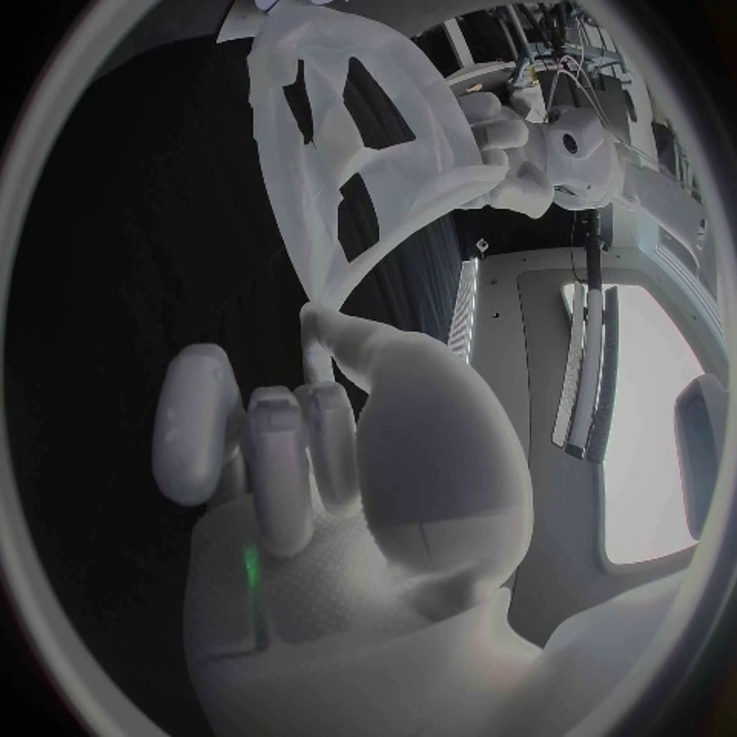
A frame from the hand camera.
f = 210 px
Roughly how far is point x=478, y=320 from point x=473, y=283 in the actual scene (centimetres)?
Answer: Approximately 56.6 cm.
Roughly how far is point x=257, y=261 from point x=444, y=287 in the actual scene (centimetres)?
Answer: Approximately 171.5 cm.
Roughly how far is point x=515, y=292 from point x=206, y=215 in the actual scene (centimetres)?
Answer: Approximately 266.0 cm.
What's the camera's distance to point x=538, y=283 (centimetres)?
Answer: Approximately 181.2 cm.
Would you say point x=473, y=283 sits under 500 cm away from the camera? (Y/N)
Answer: Y
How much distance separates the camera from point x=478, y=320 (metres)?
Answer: The depth is 2.046 m.
